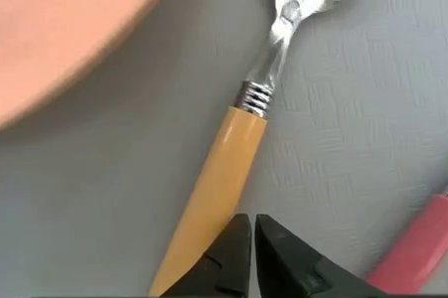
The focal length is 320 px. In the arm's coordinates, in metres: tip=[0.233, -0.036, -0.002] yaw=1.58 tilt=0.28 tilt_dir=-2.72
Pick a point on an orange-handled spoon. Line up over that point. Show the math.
Orange-handled spoon: at (209, 194)
Where the gripper would land: (259, 224)
Offset right in the image ≈ -0.017 m
Offset up in the image ≈ 0.012 m
Image right, in the arm's axes = (cos(yaw), sin(yaw)) = (cos(1.58), sin(1.58)) = (-0.009, 1.000)
Image up, in the arm's axes = (-sin(yaw), cos(yaw)) = (-1.000, -0.009)
Move = offset right * image right + offset up * image up = -0.017 * (-0.009, 1.000) + 0.012 * (-1.000, -0.009) = (-0.012, -0.017) m
Target = tip + move = (0.233, -0.036) + (-0.012, -0.017) = (0.221, -0.053) m
Length of the move = sqrt((-0.012)^2 + (-0.017)^2) = 0.021 m
Lined up already (within 0.02 m)? 0.021 >= 0.02, so no
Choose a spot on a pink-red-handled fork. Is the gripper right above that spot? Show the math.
Pink-red-handled fork: at (428, 236)
Where the gripper would land: (259, 224)
Offset right in the image ≈ 0.058 m
Offset up in the image ≈ -0.003 m
Image right, in the arm's axes = (cos(yaw), sin(yaw)) = (cos(1.58), sin(1.58)) = (-0.009, 1.000)
Image up, in the arm's axes = (-sin(yaw), cos(yaw)) = (-1.000, -0.009)
Move = offset right * image right + offset up * image up = 0.058 * (-0.009, 1.000) + (-0.003) * (-1.000, -0.009) = (0.002, 0.058) m
Target = tip + move = (0.233, -0.036) + (0.002, 0.058) = (0.235, 0.022) m
Length of the move = sqrt(0.002^2 + 0.058^2) = 0.058 m
Lined up (within 0.02 m)? 0.058 >= 0.02, so no
